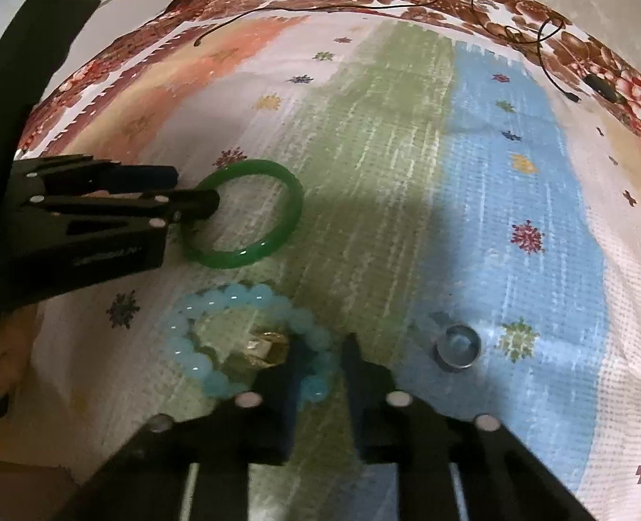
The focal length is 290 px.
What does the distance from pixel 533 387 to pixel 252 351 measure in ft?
0.417

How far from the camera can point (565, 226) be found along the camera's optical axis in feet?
0.435

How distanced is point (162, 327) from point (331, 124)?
0.531ft

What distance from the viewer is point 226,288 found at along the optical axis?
13.0cm

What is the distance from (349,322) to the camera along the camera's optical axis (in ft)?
0.396

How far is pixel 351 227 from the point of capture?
0.144m

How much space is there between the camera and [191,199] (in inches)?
5.52

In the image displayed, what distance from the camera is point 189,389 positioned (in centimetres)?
10.7

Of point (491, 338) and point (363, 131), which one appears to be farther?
point (363, 131)

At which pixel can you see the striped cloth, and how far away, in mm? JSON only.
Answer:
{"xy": [491, 205], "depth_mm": 144}

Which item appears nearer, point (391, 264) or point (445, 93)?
point (391, 264)

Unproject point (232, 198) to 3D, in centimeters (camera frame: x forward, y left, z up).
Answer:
(15.8, 5.0, 3.6)

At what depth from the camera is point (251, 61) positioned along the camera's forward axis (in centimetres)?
25.4

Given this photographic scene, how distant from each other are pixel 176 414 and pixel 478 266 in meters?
0.155

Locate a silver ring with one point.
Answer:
(458,345)

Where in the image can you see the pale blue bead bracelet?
[230, 300]

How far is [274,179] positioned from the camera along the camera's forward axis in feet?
0.535

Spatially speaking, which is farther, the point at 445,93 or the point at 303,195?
the point at 445,93

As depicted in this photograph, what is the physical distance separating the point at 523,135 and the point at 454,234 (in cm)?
13.7

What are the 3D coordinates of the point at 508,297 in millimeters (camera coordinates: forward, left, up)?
(117, -90, -17)
